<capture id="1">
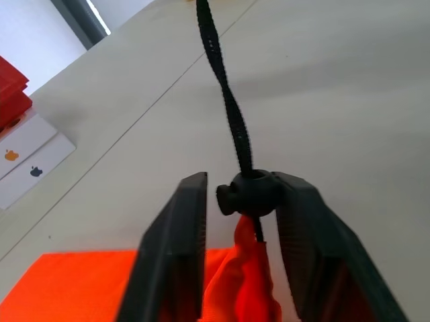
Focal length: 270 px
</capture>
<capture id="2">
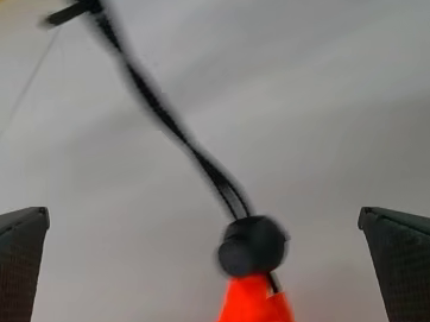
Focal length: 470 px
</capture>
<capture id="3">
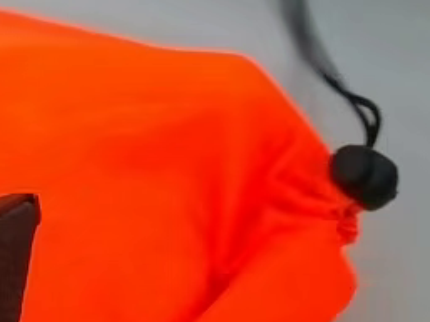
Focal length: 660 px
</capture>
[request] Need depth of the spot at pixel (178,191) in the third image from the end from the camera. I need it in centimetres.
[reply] ~8.2 centimetres
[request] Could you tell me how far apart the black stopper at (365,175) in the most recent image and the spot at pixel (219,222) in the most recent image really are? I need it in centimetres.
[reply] ~3.5 centimetres
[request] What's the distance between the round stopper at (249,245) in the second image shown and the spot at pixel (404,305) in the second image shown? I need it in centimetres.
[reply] ~4.0 centimetres
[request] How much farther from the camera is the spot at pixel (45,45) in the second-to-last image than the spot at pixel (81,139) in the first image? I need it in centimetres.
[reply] 7.8 centimetres
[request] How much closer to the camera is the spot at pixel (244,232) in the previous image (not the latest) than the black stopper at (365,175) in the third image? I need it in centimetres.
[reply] 3.1 centimetres
